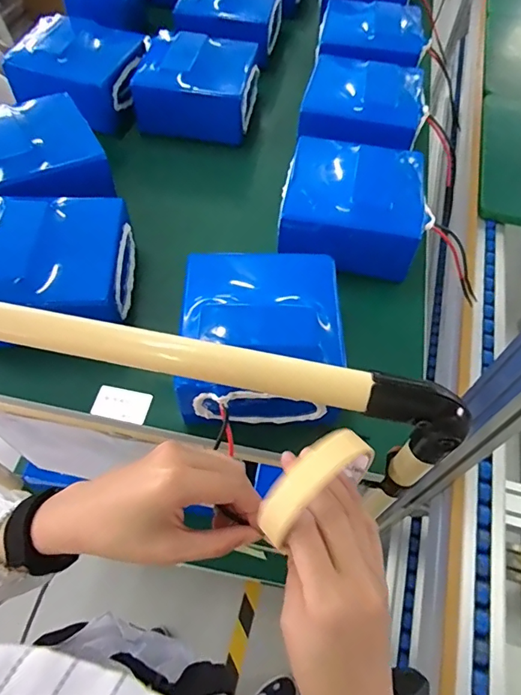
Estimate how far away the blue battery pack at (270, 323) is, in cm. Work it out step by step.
Edges: (180, 334), (343, 334)
Real span ~ 14.7 cm
Apparent span = 343 - 180 = 163 px
Focal length ~ 470 px
Depth = focal length * real span / apparent span = 470 * 14.7 / 163 = 42.4 cm
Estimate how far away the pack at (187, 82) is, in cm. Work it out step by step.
Edges: (129, 88), (257, 88)
Real span ~ 17.5 cm
Apparent span = 257 - 129 = 128 px
Depth = focal length * real span / apparent span = 470 * 17.5 / 128 = 64.3 cm
